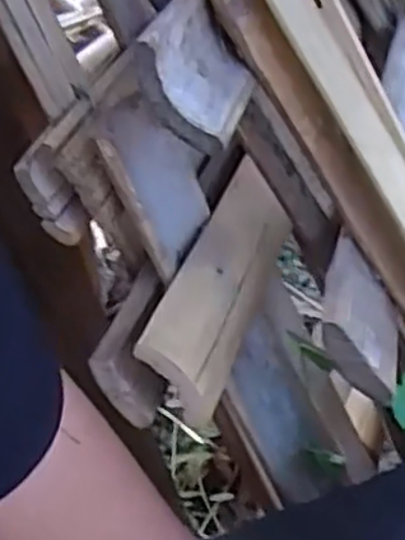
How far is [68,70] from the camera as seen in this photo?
392 mm

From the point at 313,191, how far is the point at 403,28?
0.785 ft

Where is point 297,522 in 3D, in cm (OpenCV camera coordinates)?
(4.6, 12.2, 39.4)

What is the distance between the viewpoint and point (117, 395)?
36.3 cm

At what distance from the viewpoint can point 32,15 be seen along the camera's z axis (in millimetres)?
376

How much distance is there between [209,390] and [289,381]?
0.112m

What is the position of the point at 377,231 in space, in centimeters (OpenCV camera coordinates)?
(8.1, -1.8, 38.1)

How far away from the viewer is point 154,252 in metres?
0.378

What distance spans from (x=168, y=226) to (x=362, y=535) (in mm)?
168

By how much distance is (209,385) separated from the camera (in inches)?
13.93

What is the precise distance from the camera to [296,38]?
1.148 ft

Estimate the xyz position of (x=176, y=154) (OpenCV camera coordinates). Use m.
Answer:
(-0.012, -0.055, 0.399)

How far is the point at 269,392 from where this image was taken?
446 mm

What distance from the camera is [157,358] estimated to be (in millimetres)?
344

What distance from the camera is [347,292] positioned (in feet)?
1.190
